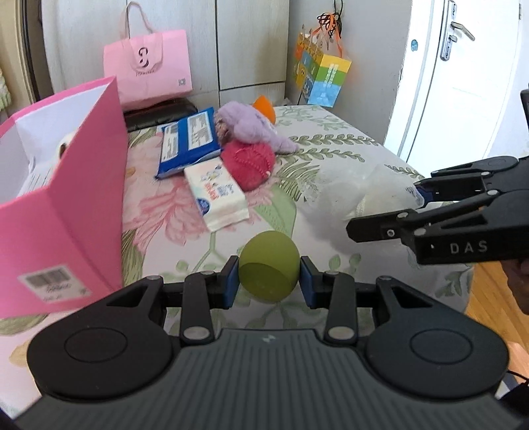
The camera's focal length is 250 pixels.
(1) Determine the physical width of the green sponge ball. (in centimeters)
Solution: The real-world width of the green sponge ball is close to 3.3 cm.
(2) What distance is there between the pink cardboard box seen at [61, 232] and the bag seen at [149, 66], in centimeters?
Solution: The distance separating the pink cardboard box seen at [61, 232] and the bag seen at [149, 66] is roughly 82.1 cm.
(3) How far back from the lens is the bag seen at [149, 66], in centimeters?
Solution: The depth of the bag seen at [149, 66] is 68.5 cm.
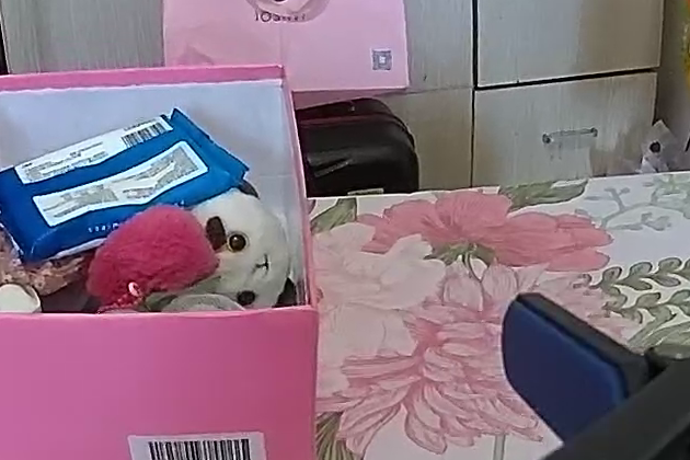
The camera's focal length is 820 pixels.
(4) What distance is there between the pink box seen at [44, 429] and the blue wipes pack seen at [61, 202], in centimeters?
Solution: The distance separating the pink box seen at [44, 429] and the blue wipes pack seen at [61, 202] is roughly 15.0 cm.
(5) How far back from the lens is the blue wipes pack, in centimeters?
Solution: The depth of the blue wipes pack is 41.1 cm.
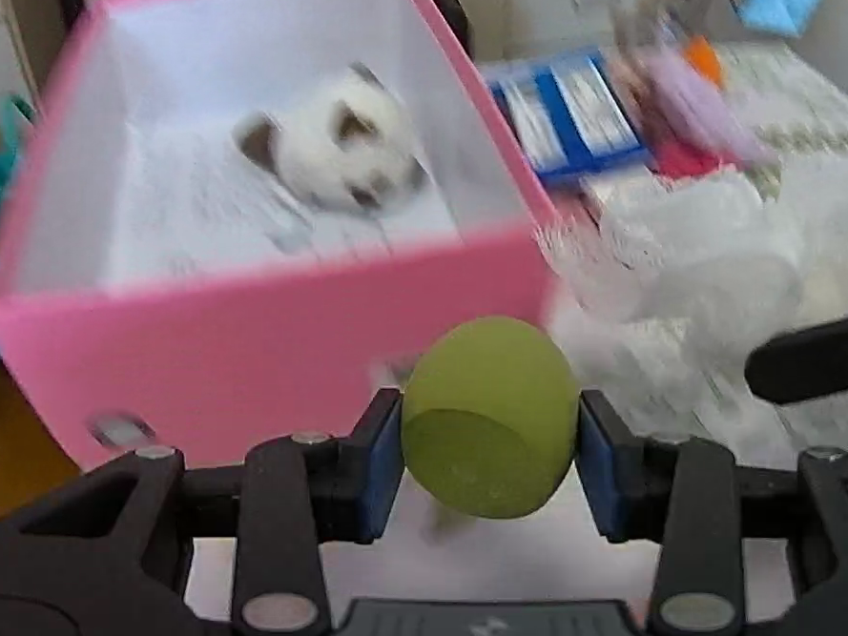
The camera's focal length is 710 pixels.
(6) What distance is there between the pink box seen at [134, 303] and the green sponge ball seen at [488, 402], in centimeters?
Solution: The distance separating the pink box seen at [134, 303] and the green sponge ball seen at [488, 402] is roughly 13.5 cm.
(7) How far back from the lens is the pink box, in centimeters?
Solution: The depth of the pink box is 20.5 cm.
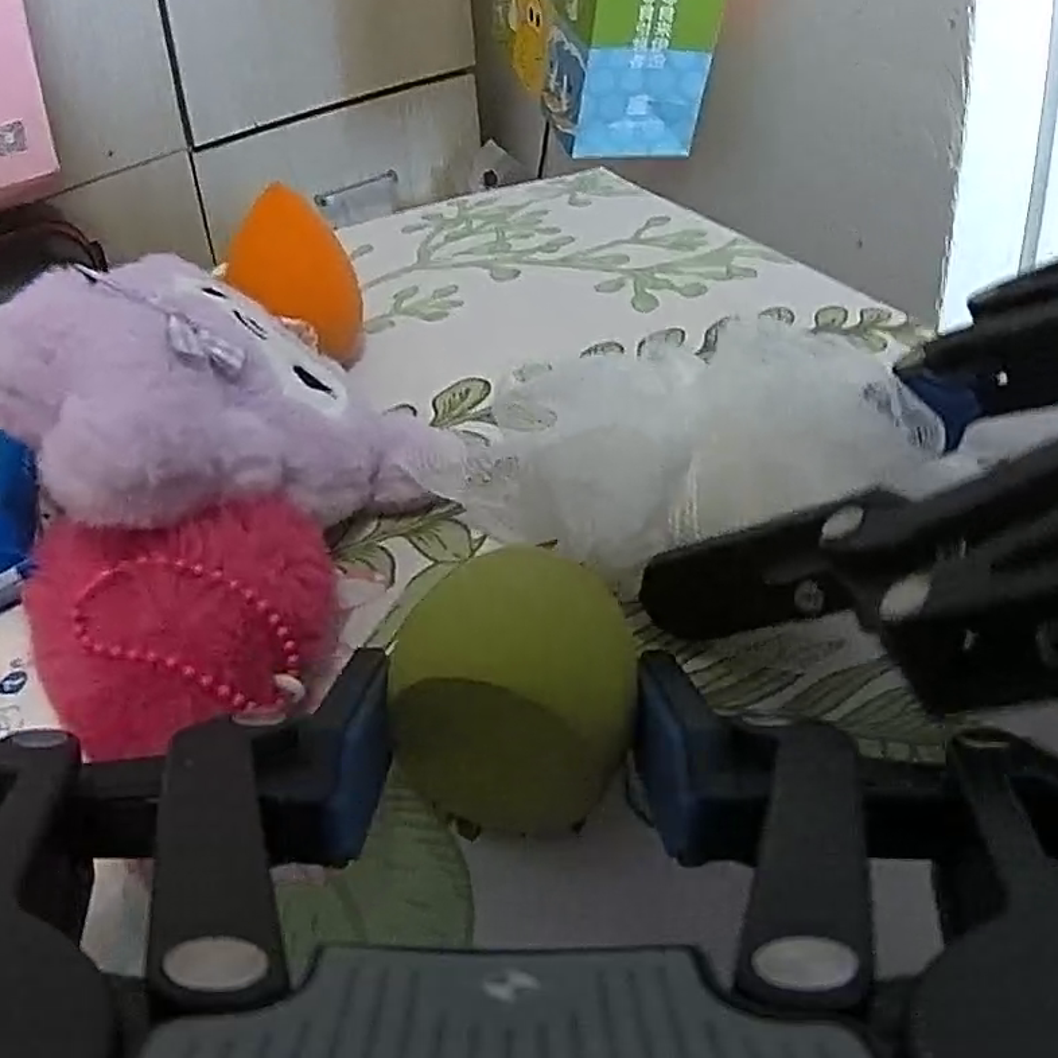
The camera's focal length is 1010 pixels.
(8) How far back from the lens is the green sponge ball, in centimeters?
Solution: The depth of the green sponge ball is 12.8 cm.
